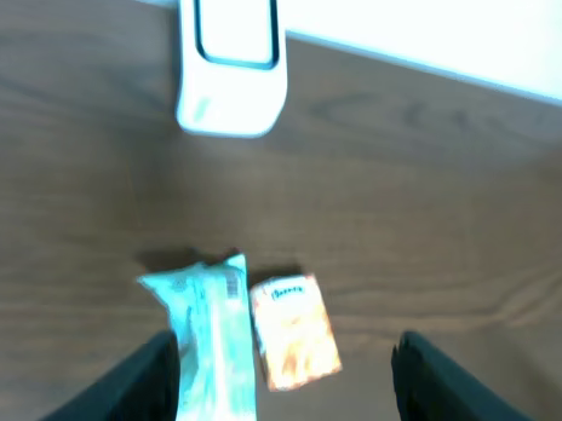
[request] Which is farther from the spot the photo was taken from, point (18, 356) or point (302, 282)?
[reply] point (302, 282)
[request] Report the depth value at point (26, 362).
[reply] around 24.0 cm
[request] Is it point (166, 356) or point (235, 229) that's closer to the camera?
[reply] point (166, 356)
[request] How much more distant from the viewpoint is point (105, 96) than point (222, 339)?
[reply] around 5.6 cm
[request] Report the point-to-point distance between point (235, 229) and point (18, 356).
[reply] around 17.0 cm
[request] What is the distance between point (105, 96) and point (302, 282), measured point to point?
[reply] around 22.3 cm
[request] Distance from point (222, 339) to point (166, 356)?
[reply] around 19.3 cm
